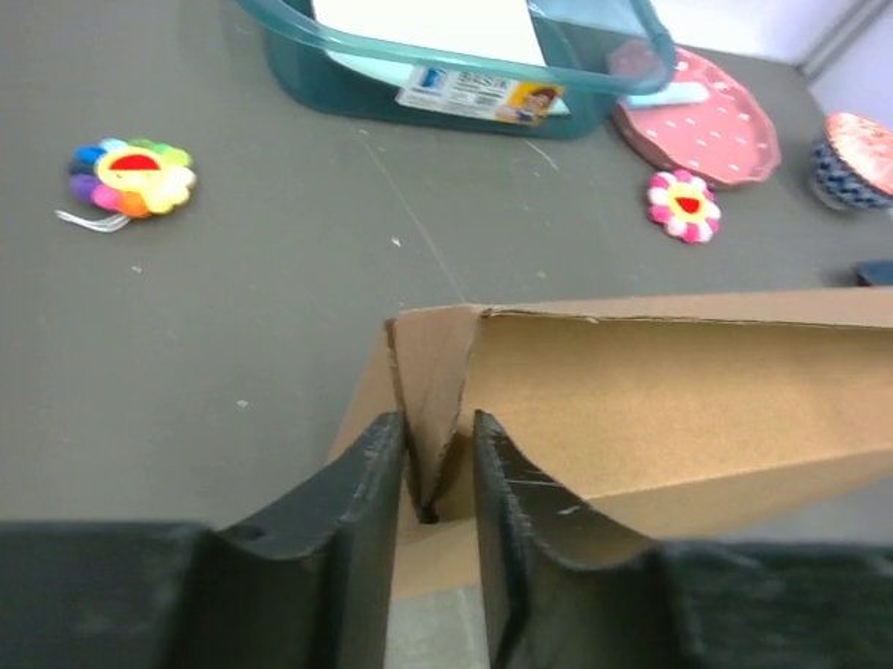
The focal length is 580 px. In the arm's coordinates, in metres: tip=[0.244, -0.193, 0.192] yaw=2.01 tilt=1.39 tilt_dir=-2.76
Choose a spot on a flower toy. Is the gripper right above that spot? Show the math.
Flower toy: pixel (681, 205)
Going straight down, the gripper lands at: (433, 427)
Offset right in the image ≈ 0.275 m
Offset up in the image ≈ 0.306 m
Image right, in the arm's axes = (cos(yaw), sin(yaw)) = (cos(2.01), sin(2.01)) = (-0.425, 0.905)
Image up, in the arm's axes = (-sin(yaw), cos(yaw)) = (-0.905, -0.425)
Move = offset right × image right + offset up × image up = 0.275 × (-0.425, 0.905) + 0.306 × (-0.905, -0.425) = (-0.394, 0.119) m
Target = tip + move = (0.244, -0.193) + (-0.394, 0.119) = (-0.150, -0.074) m
Distance to move = √((-0.394)² + 0.119²) = 0.412 m
Lined up (within 0.02 m)? 0.412 ≥ 0.02, so no
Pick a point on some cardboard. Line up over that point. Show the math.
Cardboard: pixel (698, 415)
Going straight down, the gripper lands at: (433, 427)
Offset right in the image ≈ 0.084 m
Offset up in the image ≈ 0.014 m
Image right, in the arm's axes = (cos(yaw), sin(yaw)) = (cos(2.01), sin(2.01)) = (-0.425, 0.905)
Image up, in the arm's axes = (-sin(yaw), cos(yaw)) = (-0.905, -0.425)
Move = offset right × image right + offset up × image up = 0.084 × (-0.425, 0.905) + 0.014 × (-0.905, -0.425) = (-0.048, 0.070) m
Target = tip + move = (0.244, -0.193) + (-0.048, 0.070) = (0.196, -0.123) m
Distance to move = √((-0.048)² + 0.070²) = 0.085 m
Already lined up (within 0.02 m)? 0.085 ≥ 0.02, so no
